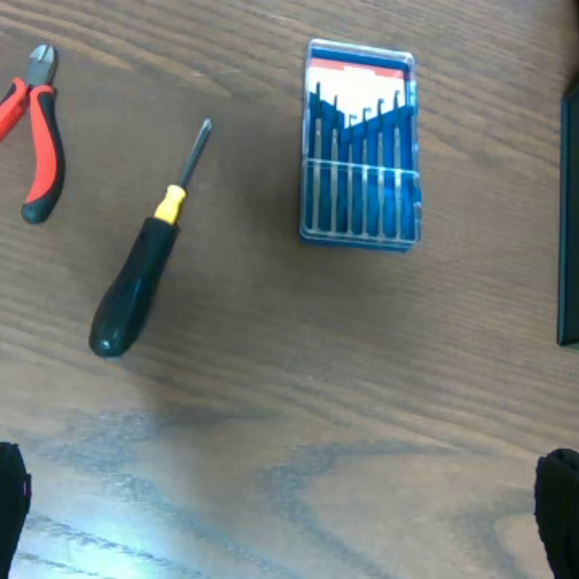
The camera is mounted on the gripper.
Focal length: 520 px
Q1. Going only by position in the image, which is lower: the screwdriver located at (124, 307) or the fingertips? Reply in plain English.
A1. The fingertips are lower in the image.

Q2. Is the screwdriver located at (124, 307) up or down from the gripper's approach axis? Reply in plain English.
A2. Go down.

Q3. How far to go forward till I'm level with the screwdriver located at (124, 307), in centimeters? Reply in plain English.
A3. Something like 16.2 cm.

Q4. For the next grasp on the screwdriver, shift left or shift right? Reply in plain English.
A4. Left, no doubt.

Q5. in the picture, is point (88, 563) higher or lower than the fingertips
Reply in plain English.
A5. Point (88, 563) is lower in the picture.

